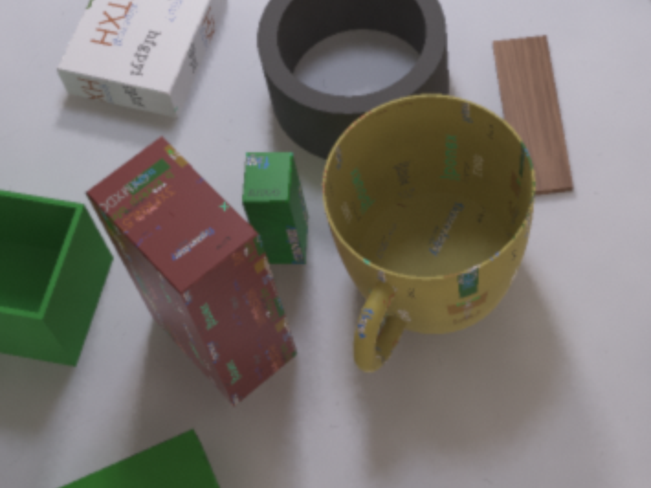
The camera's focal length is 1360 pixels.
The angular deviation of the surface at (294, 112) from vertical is 0°.
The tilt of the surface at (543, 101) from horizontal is 0°.
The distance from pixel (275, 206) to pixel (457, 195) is 106 millimetres.
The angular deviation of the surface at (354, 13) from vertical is 0°.
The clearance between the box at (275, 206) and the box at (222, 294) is 18 millimetres.
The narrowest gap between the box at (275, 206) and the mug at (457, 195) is 17 millimetres.
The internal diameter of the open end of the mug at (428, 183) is 94 millimetres.
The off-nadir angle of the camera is 29°.
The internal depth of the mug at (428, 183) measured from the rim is 75 millimetres.
